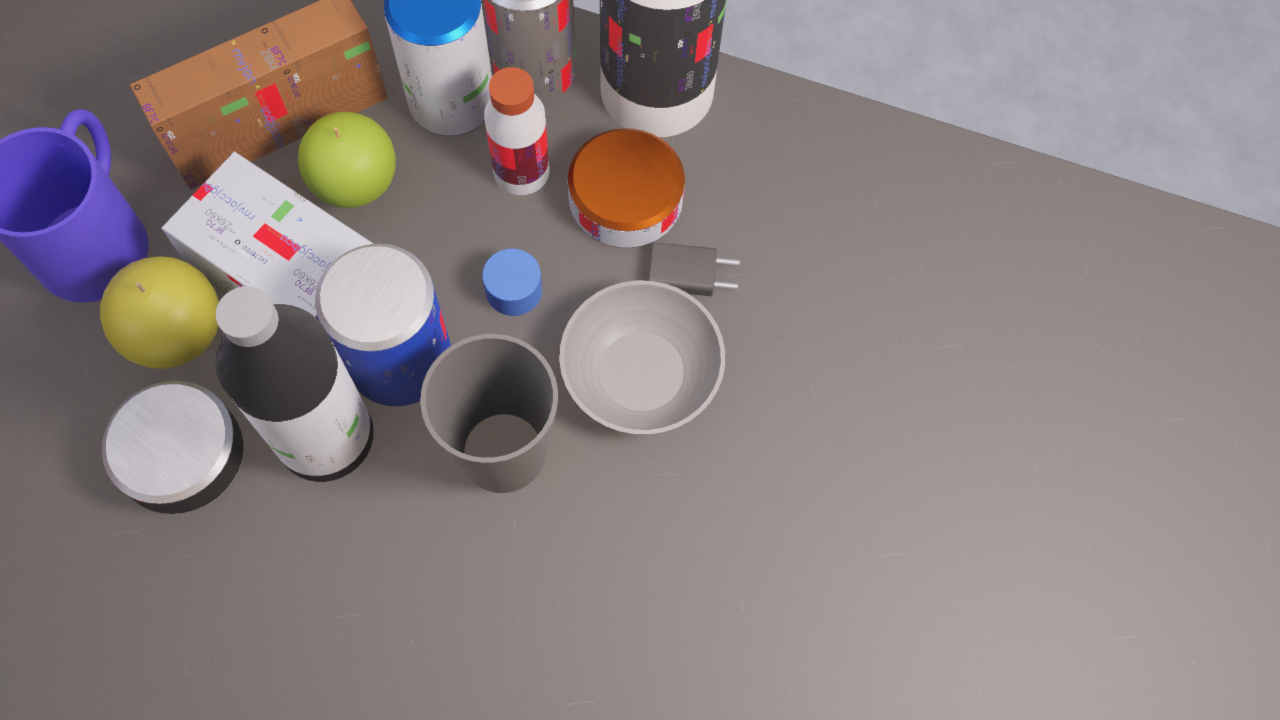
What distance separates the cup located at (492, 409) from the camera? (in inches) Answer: 34.1
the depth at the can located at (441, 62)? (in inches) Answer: 34.3
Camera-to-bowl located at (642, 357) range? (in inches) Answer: 35.2
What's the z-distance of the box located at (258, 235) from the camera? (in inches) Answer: 33.6
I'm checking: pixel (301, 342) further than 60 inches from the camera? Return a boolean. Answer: false
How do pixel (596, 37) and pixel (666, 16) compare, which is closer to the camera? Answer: pixel (666, 16)
